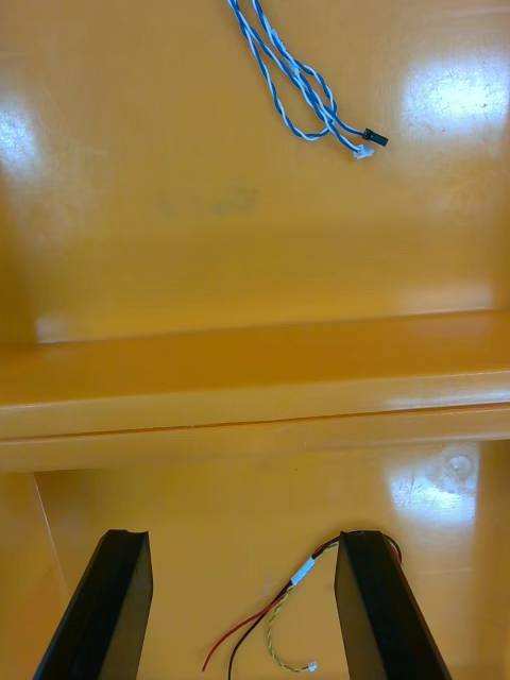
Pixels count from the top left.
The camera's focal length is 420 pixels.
Guess how far point x=296, y=50 is from the lens. I need it in m. Tell me briefly.
From the lens, point x=296, y=50 is about 0.182m away.
Which of the two, point x=490, y=478 or point x=390, y=179, is further from the camera? Tell me briefly.
In this photo, of point x=490, y=478 and point x=390, y=179, the more distant one is point x=490, y=478.
Which of point x=492, y=357 and point x=326, y=506 is at the front, depth-wise? Tell me briefly.
Of point x=492, y=357 and point x=326, y=506, the shallower in depth is point x=492, y=357.
Range to point x=99, y=248? I need it in m. Tell me briefly.
The distance from the camera to point x=99, y=248 is 0.210m.
Find the distance between point x=128, y=330 and the camera. I need it in m. Tell me briefly.
From where the picture was taken, point x=128, y=330 is about 0.223m away.
need distance point x=326, y=506 to point x=128, y=330
I need it in m. Tell me briefly.
In the real scene, point x=326, y=506 and point x=128, y=330 are separated by 0.160m, point to point.
